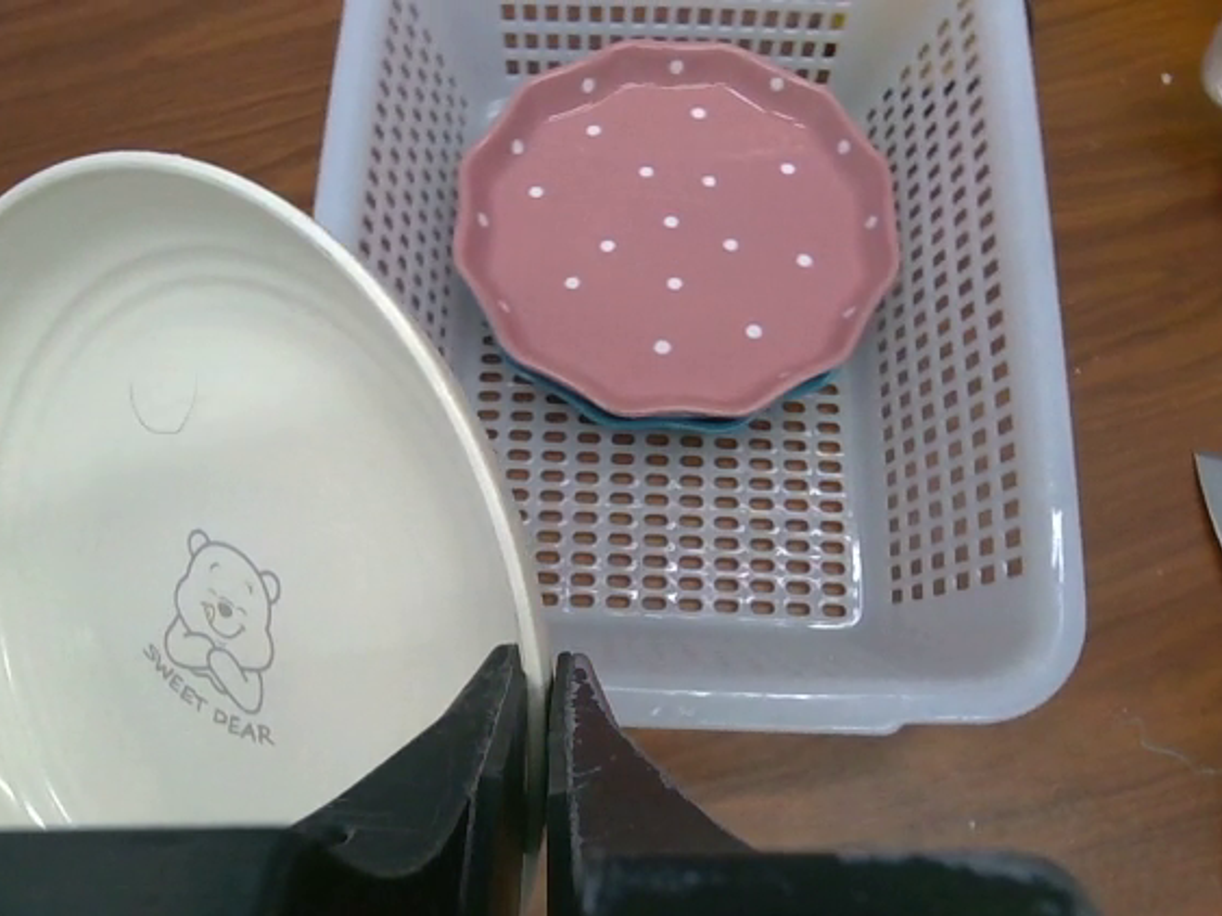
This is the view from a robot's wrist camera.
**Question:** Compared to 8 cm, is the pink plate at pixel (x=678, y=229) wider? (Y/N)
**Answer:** Y

